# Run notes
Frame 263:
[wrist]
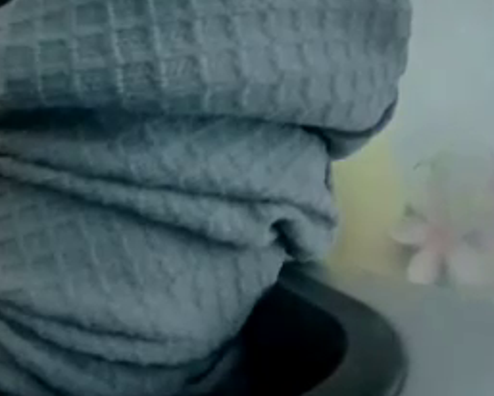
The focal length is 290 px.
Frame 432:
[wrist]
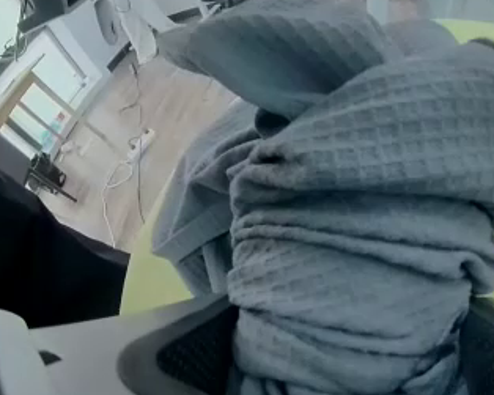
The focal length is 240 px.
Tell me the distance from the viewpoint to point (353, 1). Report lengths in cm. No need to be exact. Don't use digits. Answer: One hundred sixty centimetres
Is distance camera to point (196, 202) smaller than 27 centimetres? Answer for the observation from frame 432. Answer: Yes
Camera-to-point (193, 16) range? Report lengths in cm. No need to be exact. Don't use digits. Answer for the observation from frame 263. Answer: Six centimetres
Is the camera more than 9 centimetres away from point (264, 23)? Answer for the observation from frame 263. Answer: No
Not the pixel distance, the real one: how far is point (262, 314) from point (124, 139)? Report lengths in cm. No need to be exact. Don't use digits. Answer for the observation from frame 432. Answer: One hundred eighty-seven centimetres
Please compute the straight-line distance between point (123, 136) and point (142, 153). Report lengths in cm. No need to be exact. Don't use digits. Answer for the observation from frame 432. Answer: Thirty-three centimetres
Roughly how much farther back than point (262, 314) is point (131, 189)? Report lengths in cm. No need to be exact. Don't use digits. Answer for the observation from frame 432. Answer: One hundred thirty-five centimetres
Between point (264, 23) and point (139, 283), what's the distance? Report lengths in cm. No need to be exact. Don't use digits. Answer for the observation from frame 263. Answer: Seven centimetres
